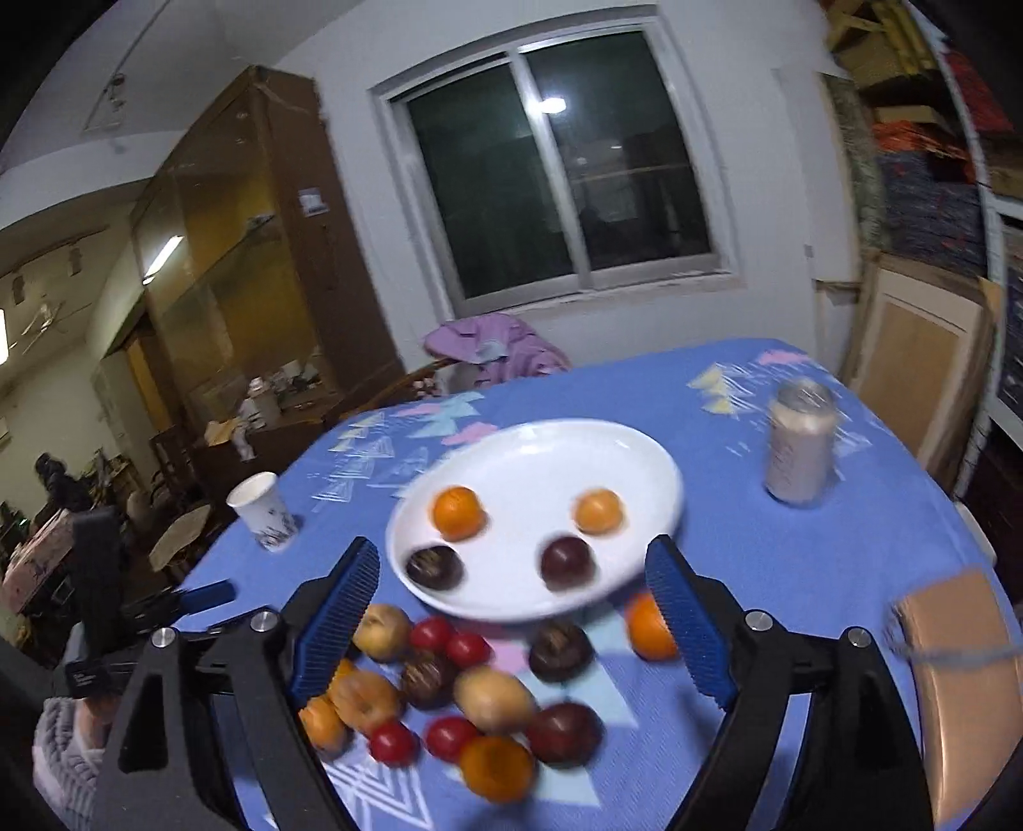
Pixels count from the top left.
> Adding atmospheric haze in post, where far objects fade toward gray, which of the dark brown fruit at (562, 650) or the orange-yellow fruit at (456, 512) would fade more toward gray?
the orange-yellow fruit
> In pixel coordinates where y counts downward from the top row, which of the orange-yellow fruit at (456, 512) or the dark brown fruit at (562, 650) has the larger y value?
the dark brown fruit
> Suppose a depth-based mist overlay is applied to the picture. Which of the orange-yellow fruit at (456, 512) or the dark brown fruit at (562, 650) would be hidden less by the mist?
the dark brown fruit
